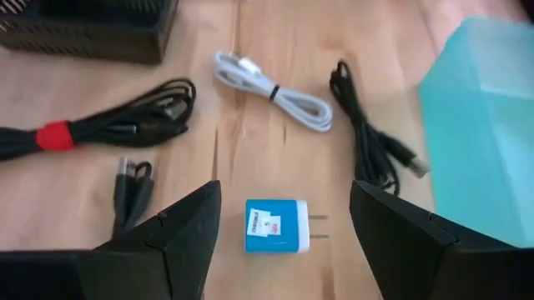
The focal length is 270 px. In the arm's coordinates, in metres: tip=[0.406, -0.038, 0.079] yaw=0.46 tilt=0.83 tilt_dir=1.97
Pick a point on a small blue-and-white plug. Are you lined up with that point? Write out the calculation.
Small blue-and-white plug: at (277, 225)
Where the gripper would land, going straight down: (276, 224)
Gap right in the image ~ 0.001 m
Gap up in the image ~ 0.000 m
Image right, in the arm's axes = (cos(yaw), sin(yaw)) = (cos(0.46), sin(0.46)) = (0.896, 0.444)
Image up, in the arm's axes = (-sin(yaw), cos(yaw)) = (-0.444, 0.896)
Move = gap right * image right + gap up * image up = 0.001 * (0.896, 0.444) + 0.000 * (-0.444, 0.896) = (0.001, 0.000) m
Goal = tip + move = (0.406, -0.038) + (0.001, 0.000) = (0.407, -0.038) m
Distance to move = sqrt(0.001**2 + 0.000**2) = 0.001 m
Lined up (within 0.02 m)? 0.001 < 0.02, so yes
